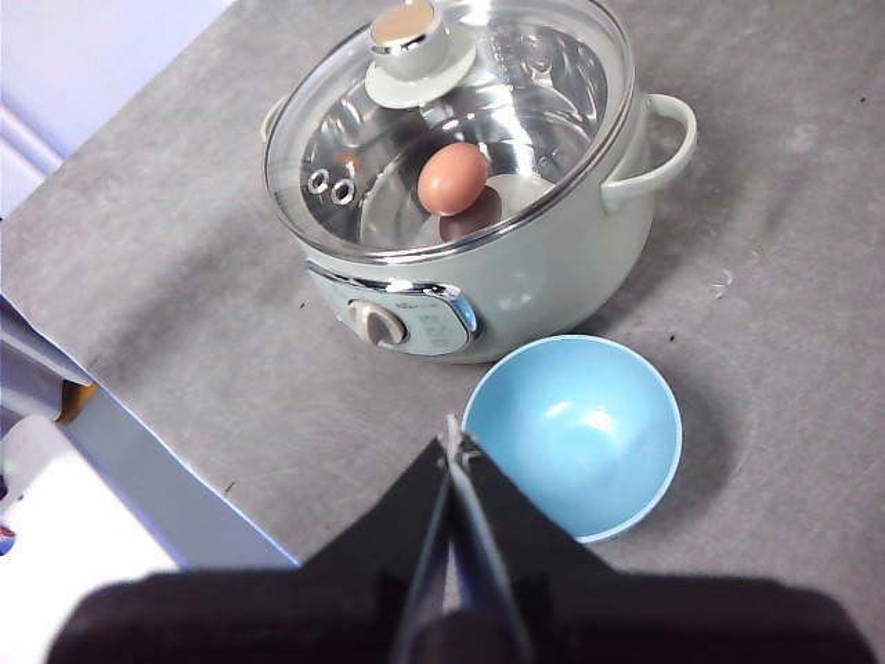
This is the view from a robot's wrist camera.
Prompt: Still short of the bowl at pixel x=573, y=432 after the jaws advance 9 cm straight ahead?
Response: Yes

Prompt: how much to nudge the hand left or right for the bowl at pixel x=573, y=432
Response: Right by 7.6 cm

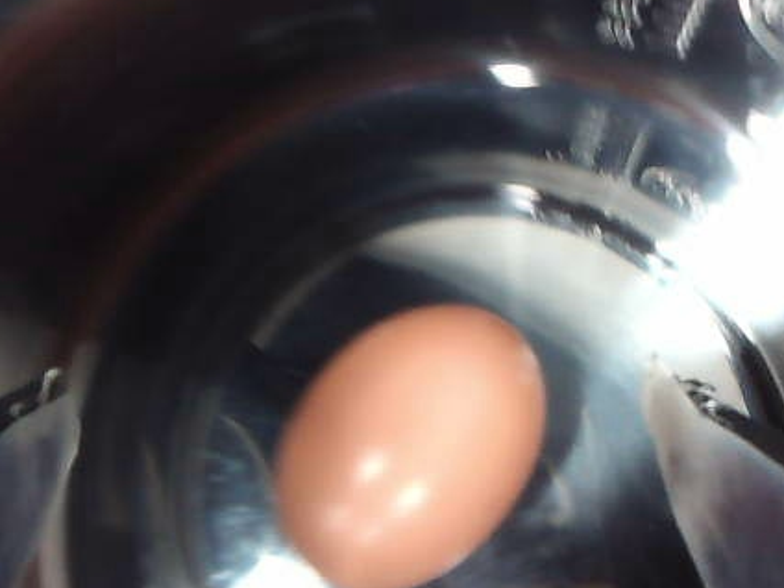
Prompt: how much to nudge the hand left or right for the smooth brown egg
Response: Right by 0.7 cm

